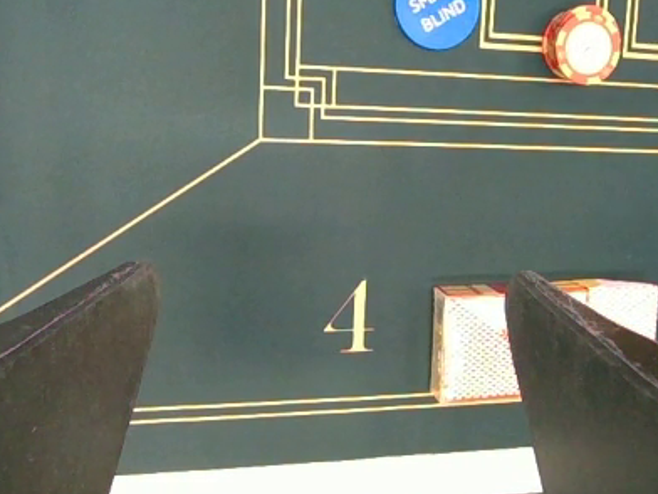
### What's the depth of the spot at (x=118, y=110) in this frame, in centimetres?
I'd say 33.7 centimetres.

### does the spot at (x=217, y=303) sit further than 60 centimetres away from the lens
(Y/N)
N

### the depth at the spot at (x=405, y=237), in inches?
Maybe 14.9 inches.

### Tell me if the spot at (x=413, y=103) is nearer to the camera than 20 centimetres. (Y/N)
N

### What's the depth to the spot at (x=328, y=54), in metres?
0.349 metres or so.

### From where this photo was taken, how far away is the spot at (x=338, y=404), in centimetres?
Estimated at 39.3 centimetres.

